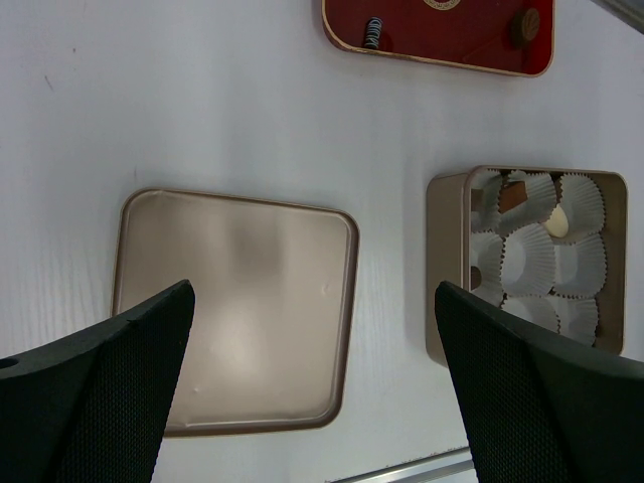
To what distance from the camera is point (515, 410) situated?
9.1 centimetres

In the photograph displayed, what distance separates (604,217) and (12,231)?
1.669ft

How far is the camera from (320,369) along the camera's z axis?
340 millimetres

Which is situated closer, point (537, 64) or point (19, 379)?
point (19, 379)

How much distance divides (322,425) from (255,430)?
0.191ft

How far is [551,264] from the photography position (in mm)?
379

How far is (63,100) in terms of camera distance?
274 millimetres

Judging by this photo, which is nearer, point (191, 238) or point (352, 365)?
point (191, 238)

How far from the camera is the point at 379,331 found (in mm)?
357

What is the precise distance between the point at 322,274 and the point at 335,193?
0.229ft

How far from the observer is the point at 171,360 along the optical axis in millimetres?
127

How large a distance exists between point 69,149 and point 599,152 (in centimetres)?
51.2

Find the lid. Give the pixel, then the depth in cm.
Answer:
(236,307), 31.6 cm

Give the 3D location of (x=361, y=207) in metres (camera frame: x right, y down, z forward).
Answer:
(0.034, -0.032, 0.348)

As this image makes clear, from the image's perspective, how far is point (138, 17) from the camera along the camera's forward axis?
0.287 m

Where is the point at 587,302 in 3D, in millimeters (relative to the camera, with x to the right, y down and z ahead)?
(268, 59, 397)

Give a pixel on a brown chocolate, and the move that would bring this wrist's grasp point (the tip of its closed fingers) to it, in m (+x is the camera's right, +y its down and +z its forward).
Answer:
[511,196], offset (0.184, -0.063, 0.226)

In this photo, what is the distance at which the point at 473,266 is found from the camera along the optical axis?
0.371m

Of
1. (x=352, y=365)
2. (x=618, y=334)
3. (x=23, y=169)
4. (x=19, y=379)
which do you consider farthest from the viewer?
(x=618, y=334)
